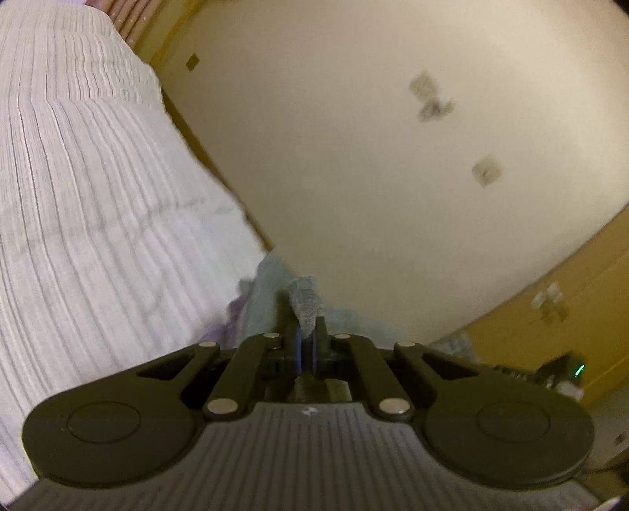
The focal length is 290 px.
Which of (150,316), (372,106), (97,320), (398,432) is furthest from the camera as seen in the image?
(372,106)

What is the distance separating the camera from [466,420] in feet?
0.162

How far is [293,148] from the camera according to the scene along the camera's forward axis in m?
1.251

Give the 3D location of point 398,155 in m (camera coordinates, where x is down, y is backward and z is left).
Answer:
(-0.374, -1.074, -0.350)

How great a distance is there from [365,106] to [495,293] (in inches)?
37.41

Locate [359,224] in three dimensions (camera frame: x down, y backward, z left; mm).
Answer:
(-112, -1232, -212)

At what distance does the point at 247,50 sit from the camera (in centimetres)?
117.7

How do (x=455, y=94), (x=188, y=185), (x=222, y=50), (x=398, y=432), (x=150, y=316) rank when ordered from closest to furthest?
(x=398, y=432), (x=150, y=316), (x=188, y=185), (x=455, y=94), (x=222, y=50)

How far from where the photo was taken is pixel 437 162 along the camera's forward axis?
1014 mm

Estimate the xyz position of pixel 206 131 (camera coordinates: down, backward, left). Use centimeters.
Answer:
(-64.7, -141.9, 55.8)

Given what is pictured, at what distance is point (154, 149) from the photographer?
1.312 ft

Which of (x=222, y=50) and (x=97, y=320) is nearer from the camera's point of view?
(x=97, y=320)

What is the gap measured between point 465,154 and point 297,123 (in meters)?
0.719

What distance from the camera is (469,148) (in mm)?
941

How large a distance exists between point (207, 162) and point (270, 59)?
646mm

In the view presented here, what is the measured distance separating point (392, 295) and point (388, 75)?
93.9 centimetres

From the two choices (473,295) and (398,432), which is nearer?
(398,432)

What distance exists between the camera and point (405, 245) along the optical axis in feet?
3.837

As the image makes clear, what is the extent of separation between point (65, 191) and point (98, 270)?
11.3 centimetres

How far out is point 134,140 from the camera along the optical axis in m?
0.379

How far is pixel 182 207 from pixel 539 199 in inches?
46.69

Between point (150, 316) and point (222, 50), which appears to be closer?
point (150, 316)

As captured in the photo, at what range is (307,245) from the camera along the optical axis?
1370mm
